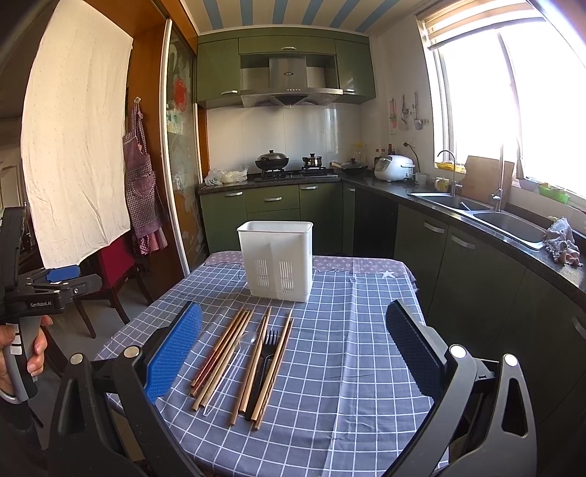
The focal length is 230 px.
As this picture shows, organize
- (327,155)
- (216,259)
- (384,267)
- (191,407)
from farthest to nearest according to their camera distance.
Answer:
(327,155) > (216,259) > (384,267) > (191,407)

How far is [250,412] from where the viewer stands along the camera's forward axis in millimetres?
231

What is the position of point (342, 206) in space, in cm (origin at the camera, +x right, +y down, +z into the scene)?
(46.7, -32.7, 201.7)

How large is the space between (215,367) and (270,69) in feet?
7.563

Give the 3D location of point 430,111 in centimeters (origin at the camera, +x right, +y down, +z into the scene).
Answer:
(106.1, -99.5, 126.2)

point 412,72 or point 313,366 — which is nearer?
point 313,366

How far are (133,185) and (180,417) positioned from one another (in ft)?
4.483

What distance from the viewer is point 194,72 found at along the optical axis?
1512 mm

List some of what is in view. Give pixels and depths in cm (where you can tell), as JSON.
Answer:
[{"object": "white slotted utensil holder", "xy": [276, 260], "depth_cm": 43.5}, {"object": "black fork", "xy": [266, 363], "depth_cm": 31.3}, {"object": "clear plastic spoon", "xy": [233, 363]}, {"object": "table", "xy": [369, 396], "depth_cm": 24.1}]

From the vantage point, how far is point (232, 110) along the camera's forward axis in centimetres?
204.3

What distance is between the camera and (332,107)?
216.6 cm

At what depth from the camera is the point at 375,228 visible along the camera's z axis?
142.7 centimetres

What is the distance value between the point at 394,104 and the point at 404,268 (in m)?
1.869

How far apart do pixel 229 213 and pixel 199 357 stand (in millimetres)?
1692

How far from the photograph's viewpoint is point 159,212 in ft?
4.191

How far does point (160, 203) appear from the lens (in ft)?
4.146

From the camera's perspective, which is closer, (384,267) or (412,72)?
(384,267)

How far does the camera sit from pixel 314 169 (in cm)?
212.7
